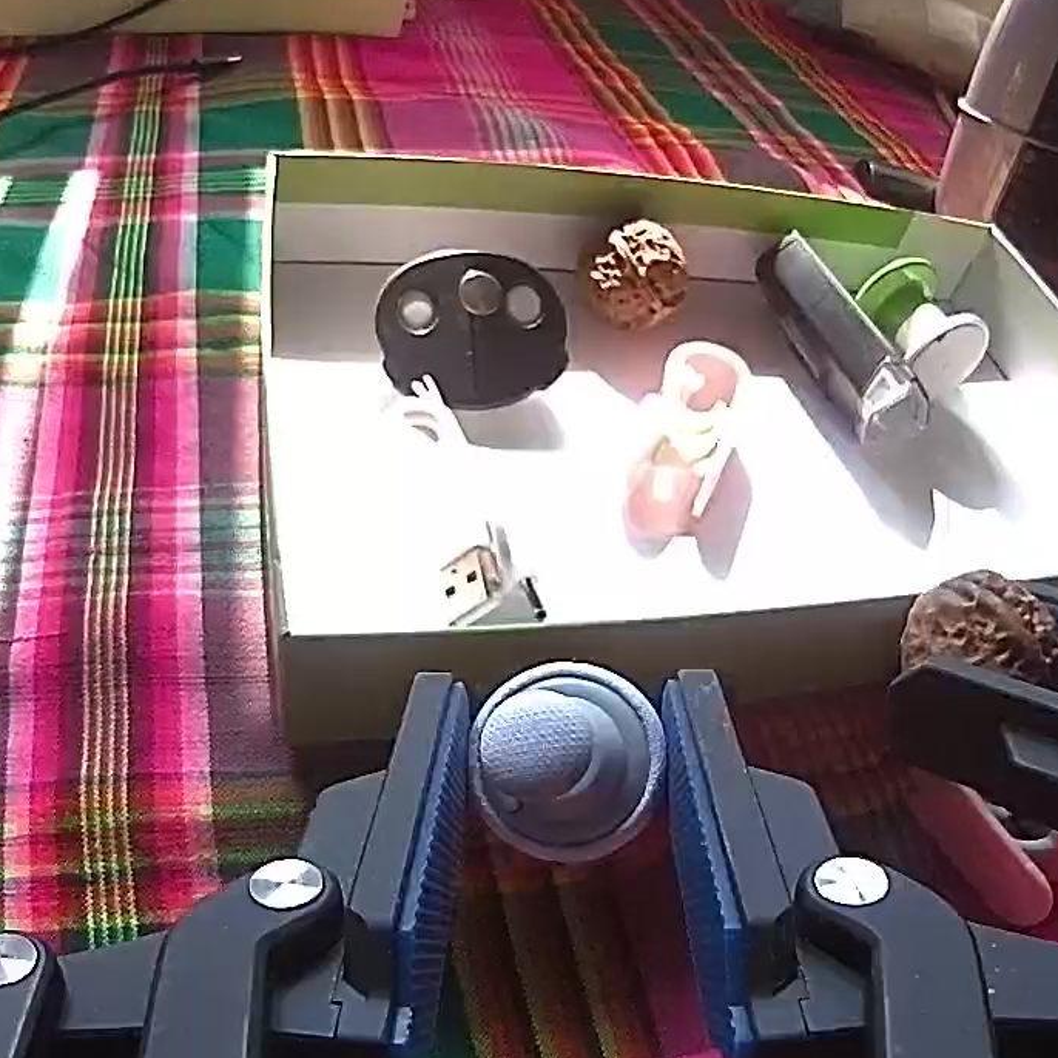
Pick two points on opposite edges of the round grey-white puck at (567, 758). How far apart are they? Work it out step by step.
Physical span: about 2.5 cm
Endpoints: (567, 663), (567, 864)
Span in pixels = 864 - 663 = 201 px
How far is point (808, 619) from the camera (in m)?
0.167
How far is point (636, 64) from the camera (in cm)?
42.8
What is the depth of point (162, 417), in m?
0.209
